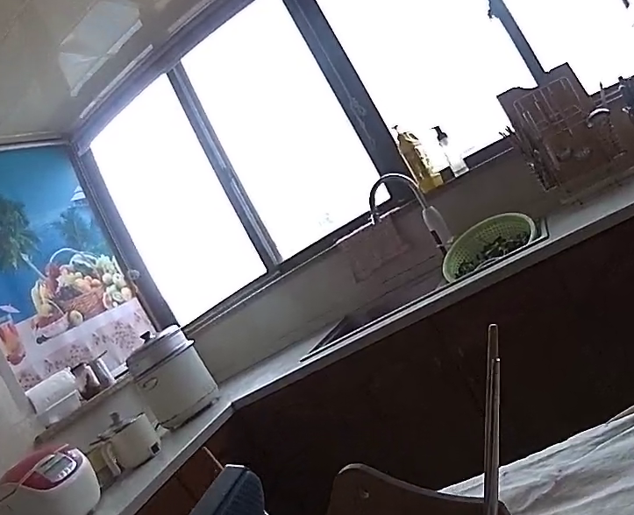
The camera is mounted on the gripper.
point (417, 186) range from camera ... 1.8 m.
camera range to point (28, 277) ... 2.0 m.
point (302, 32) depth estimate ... 2.1 m.
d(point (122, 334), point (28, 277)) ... 0.5 m.
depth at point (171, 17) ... 2.2 m.
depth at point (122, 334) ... 2.4 m.
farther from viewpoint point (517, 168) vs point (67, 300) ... Point (67, 300).
